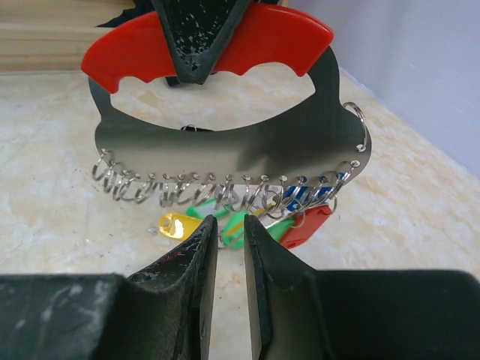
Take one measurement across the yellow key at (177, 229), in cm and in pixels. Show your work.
Actual size ≈ 2.1 cm
Endpoints: (175, 238), (182, 215)
Apparent size = √((182 - 175)² + (238 - 215)²) = 24 px
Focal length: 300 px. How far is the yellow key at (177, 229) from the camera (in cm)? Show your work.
Distance from the camera = focal length × actual size / apparent size = 300 × 2.1 / 24 = 26.2 cm
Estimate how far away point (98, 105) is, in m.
0.154
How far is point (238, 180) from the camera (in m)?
0.159
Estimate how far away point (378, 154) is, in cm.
45.9
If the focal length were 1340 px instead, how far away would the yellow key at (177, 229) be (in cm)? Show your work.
Distance from the camera = focal length × actual size / apparent size = 1340 × 2.1 / 24 = 117.2 cm
